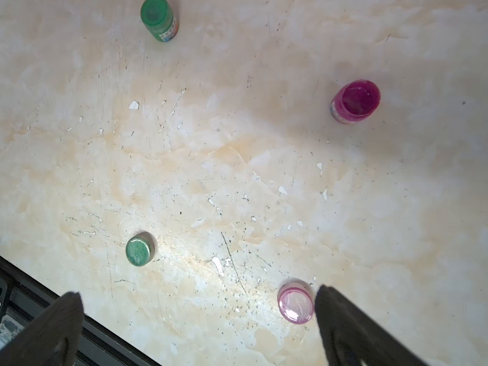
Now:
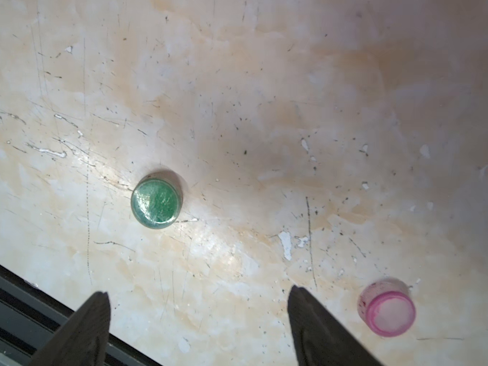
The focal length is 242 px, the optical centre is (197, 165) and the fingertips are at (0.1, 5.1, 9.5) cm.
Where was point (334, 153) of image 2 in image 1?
[229, 203]
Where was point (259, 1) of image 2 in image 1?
[169, 137]
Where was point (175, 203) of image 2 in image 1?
[147, 249]
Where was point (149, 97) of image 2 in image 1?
[128, 194]
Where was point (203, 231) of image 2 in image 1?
[169, 264]
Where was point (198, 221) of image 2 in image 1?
[165, 258]
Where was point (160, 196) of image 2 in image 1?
[139, 247]
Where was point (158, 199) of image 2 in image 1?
[138, 249]
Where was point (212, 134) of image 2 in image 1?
[162, 207]
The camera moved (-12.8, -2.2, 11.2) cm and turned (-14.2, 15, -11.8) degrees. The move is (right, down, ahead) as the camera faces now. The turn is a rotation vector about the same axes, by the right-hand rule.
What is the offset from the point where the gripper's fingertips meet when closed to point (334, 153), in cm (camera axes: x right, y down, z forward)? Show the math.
Same point in image 1: (229, 203)
Lens distortion: small
With the camera's turn undone = (229, 203) rotated by (14.2, -15, 11.8) degrees = (163, 142)
Parallax in x = 163 - 334 = -171 px
Pixels from centre = 163 - 197 = -34 px
Depth = (focal length * move right - pixels from centre * move ahead) / parallax = (242 * (-12.8) - (-34) * 11.2) / (-171) = (-3097.6 - (-380.8)) / (-171) = -2716.8 / (-171) = 15.9 cm
Right of the camera = (x - centre x) * depth / focal length = (334 - 197) * 15.9 / 242 = 9.0 cm
Down from the camera = (y - centre y) * depth / focal length = (153 - 165) * 15.9 / 242 = -0.8 cm
From the fingertips = (right, down, depth) - fingertips = (9.0, -0.8, 15.9) - (0.1, 5.1, 9.5) = (8.9, -5.9, 6.4) cm
Between the fingers? no
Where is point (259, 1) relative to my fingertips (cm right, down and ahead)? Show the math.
Same point in image 1: (169, 137)
Lens distortion: small
With the camera's turn undone = (169, 137) rotated by (14.2, -15, 11.8) degrees = (111, 56)
Parallax in x = 111 - 259 = -148 px
Pixels from centre = 111 - 197 = -86 px
Depth = (focal length * move right - pixels from centre * move ahead) / parallax = (242 * (-12.8) - (-86) * 11.2) / (-148) = (-3097.6 - (-963.2)) / (-148) = -2134.4 / (-148) = 14.4 cm
Right of the camera ≈ 3.7 cm
Down from the camera ≈ -9.0 cm
From the fingertips = (right, down, depth) - fingertips = (3.7, -9.0, 14.4) - (0.1, 5.1, 9.5) = (3.6, -14.1, 4.9) cm
Between the fingers? no
